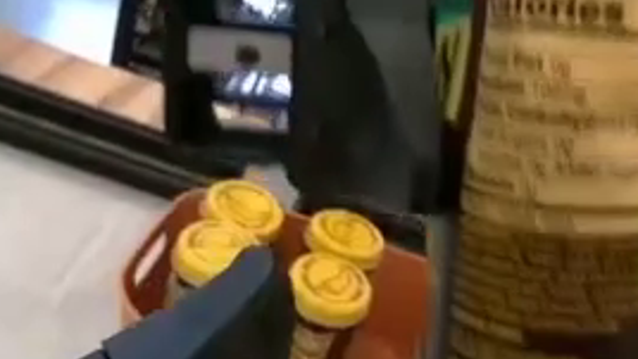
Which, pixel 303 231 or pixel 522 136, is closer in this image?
pixel 522 136

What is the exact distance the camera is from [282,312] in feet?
0.329

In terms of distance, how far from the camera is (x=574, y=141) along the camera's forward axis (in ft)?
0.366

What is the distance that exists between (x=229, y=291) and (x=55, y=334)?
45.5cm

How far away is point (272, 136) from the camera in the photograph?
202 millimetres

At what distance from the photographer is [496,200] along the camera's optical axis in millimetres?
118

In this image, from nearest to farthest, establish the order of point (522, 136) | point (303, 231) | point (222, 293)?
point (222, 293) → point (522, 136) → point (303, 231)

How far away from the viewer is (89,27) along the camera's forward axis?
2781mm

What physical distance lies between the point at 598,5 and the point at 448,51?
28mm

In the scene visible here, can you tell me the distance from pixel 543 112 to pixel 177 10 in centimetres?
10.8

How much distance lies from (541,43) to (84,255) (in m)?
0.516

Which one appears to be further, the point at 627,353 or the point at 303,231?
the point at 303,231

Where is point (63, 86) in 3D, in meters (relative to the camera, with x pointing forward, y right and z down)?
(0.753, -0.230, -0.086)

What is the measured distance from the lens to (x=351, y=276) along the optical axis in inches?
17.83

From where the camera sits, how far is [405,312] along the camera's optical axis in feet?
1.797

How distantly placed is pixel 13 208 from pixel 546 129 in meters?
0.554

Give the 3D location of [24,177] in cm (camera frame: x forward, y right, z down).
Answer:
(63.8, -22.2, -0.3)

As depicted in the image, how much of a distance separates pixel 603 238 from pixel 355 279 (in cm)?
34.7

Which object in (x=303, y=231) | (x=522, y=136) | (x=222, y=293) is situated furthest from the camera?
(x=303, y=231)

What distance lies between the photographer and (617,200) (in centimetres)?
11.1

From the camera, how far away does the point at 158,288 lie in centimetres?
49.1

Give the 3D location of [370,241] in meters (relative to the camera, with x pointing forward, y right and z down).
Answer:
(0.490, 0.034, 0.039)

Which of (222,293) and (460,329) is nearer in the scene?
(222,293)
